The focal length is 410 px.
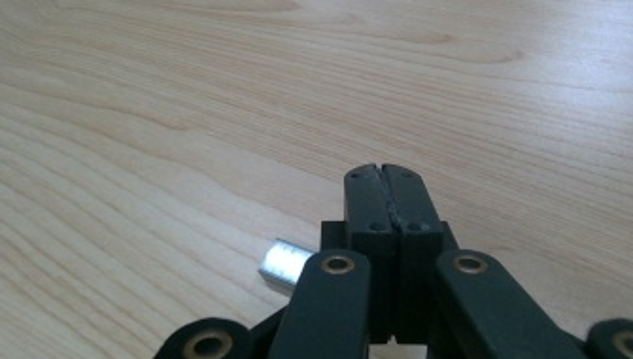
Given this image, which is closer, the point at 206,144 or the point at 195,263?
the point at 195,263

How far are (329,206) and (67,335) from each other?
9.4 centimetres

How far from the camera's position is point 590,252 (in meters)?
0.12

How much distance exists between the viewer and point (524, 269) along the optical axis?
0.12 metres

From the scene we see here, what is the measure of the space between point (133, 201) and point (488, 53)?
0.16m

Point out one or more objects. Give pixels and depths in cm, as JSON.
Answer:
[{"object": "silver block", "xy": [284, 263], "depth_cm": 13.0}]

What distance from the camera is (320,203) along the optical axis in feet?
0.49

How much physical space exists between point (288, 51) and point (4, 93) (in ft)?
0.47

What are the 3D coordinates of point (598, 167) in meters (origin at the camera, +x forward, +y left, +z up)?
(0.139, -0.101, 0.004)

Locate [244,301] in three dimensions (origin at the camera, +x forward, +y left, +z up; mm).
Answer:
(133, 23, -39)

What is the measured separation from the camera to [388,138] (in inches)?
6.34

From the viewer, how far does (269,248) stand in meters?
0.14

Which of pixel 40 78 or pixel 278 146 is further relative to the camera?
pixel 40 78

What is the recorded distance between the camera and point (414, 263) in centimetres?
7.6

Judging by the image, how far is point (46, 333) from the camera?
0.14 metres

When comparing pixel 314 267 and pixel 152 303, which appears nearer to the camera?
pixel 314 267

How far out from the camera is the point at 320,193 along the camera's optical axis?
0.15 meters

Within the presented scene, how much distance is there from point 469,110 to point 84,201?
0.16 m
